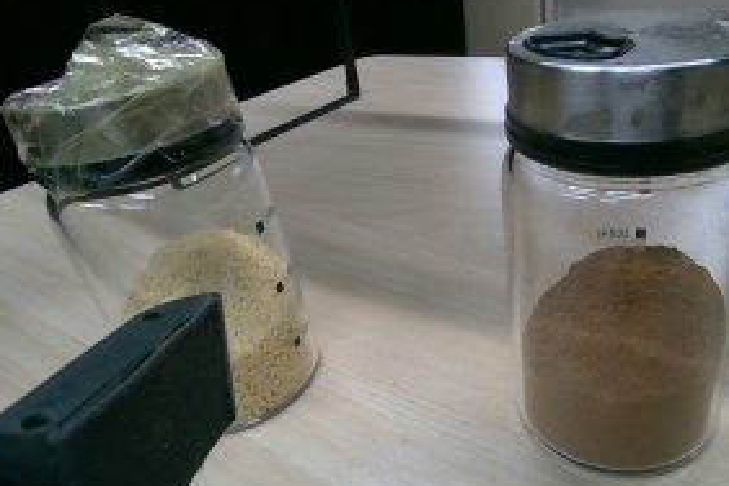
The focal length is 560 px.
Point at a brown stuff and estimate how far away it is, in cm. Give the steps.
Pixel: (624, 332)
Edges: (523, 358), (719, 358)
Apparent size = 719 − 523 = 196 px
Physical size ≈ 4.8 cm
Depth = focal length × physical size ÷ apparent size = 560 × 4.8 ÷ 196 = 13.7 cm
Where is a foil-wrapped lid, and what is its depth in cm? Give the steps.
Pixel: (138, 104)
Edges: (16, 142), (223, 59)
Apparent size = √((223 − 16)² + (142 − 59)²) = 223 px
Physical size ≈ 5.3 cm
Depth = focal length × physical size ÷ apparent size = 560 × 5.3 ÷ 223 = 13.3 cm
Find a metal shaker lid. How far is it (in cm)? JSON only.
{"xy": [644, 84], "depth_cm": 9.8}
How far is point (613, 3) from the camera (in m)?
1.582
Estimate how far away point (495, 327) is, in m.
0.215
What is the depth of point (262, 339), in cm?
17.6
